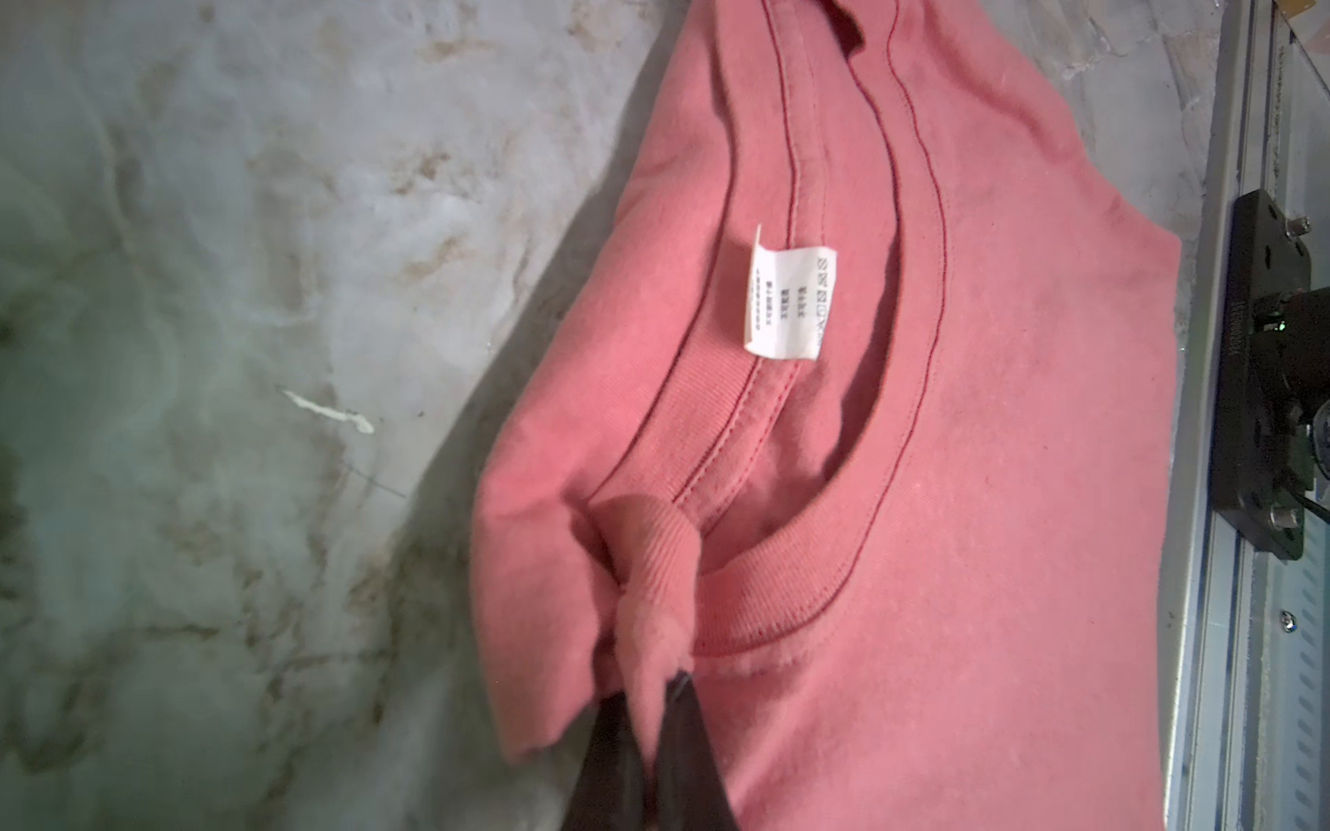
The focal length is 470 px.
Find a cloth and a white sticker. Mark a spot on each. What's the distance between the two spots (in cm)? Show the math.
Cloth: pixel (870, 532), depth: about 11.3 cm
White sticker: pixel (792, 278), depth: about 11.1 cm
Offset across the image: about 6.0 cm
Depth offset = 11.3 - 11.1 = 0.2 cm
Straight-line distance = sqrt(offset across the image^2 + depth offset^2) = sqrt(6.0^2 + 0.2^2) = 6.0 cm
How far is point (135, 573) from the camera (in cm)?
8.3
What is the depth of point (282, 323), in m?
0.096
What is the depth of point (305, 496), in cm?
9.4
